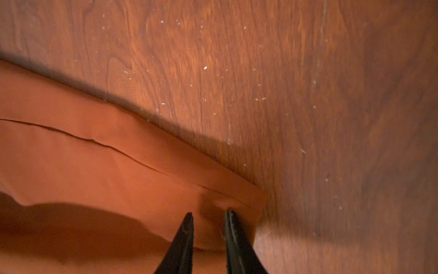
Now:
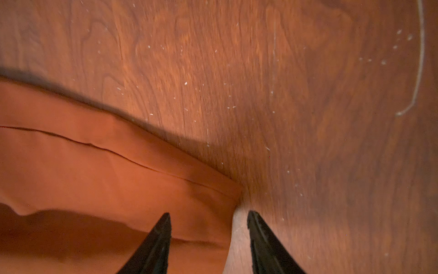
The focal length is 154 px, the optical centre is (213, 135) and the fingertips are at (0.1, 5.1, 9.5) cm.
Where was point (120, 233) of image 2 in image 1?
[127, 239]
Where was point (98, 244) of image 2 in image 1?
[101, 246]
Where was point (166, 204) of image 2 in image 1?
[178, 212]
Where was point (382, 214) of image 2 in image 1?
out of view
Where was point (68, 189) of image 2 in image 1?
[69, 188]
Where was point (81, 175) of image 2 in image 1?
[82, 174]
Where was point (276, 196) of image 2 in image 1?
[309, 207]
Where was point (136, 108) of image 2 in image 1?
[145, 95]
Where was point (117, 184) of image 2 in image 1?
[122, 185]
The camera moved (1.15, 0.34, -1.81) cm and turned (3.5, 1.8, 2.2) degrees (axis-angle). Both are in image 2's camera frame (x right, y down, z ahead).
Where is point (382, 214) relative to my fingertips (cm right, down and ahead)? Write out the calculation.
Match in image 1: out of view, so can't triangulate
Estimated depth: about 9.9 cm
Right of the camera: about 10.9 cm
Down from the camera: about 4.8 cm
Offset = (right, down, depth) - fingertips = (10.9, 4.8, 9.9) - (0.1, 5.1, 9.5) = (10.8, -0.3, 0.4) cm
Is that point where the fingertips would close? no
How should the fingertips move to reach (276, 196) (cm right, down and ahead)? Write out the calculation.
Match in image 1: (309, 207)
Lens distortion: small
Without the rotation = (309, 207) rotated by (-3.5, -1.8, -2.2) degrees = (308, 214)
Shift in x = 308 - 276 = 32 px
Pixels from centre = 308 - 213 = 95 px
Depth = (focal length * move right - pixels from centre * move ahead) / shift = (154 * 1.15 - 95 * (-1.81)) / 32 = (177.1 - (-171.95)) / 32 = 349.05 / 32 = 10.9 cm
Right of the camera: about 4.5 cm
Down from the camera: about 4.0 cm
Offset = (right, down, depth) - fingertips = (4.5, 4.0, 10.9) - (0.1, 5.1, 9.5) = (4.4, -1.1, 1.4) cm
Is that point where the fingertips would close? no
